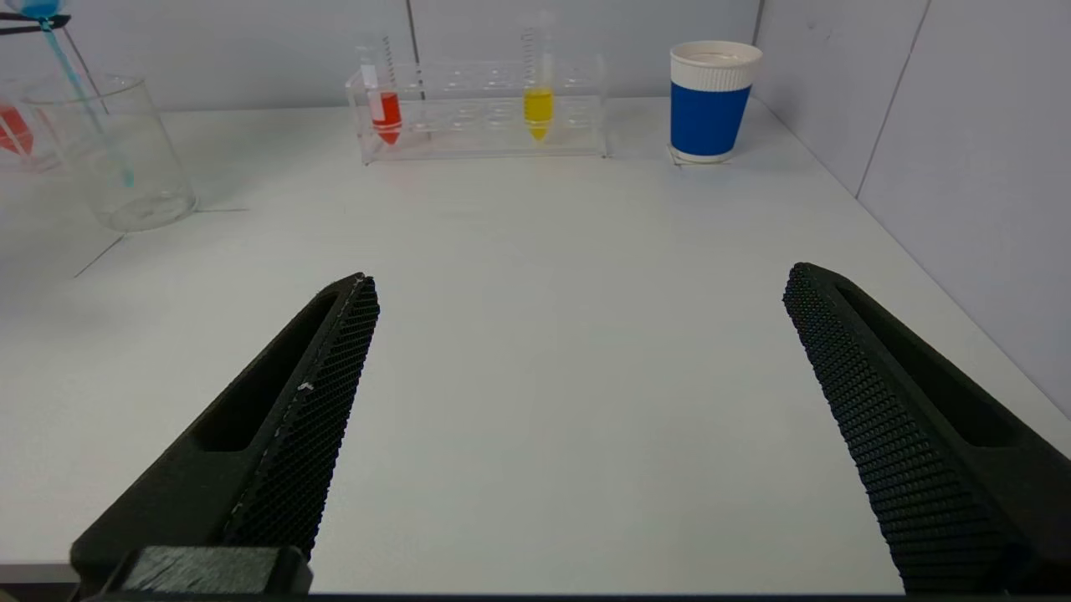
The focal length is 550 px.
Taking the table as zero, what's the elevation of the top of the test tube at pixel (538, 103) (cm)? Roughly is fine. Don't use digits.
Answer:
Seven centimetres
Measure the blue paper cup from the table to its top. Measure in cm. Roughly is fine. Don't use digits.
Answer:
Nine centimetres
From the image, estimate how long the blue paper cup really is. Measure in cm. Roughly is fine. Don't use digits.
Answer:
Eleven centimetres
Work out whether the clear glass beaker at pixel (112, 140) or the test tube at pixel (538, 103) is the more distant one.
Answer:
The test tube
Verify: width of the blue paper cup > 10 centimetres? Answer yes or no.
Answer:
No
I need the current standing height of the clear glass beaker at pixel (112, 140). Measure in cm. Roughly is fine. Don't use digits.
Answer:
Ten centimetres
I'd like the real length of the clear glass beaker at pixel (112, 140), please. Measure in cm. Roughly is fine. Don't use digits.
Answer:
Thirteen centimetres
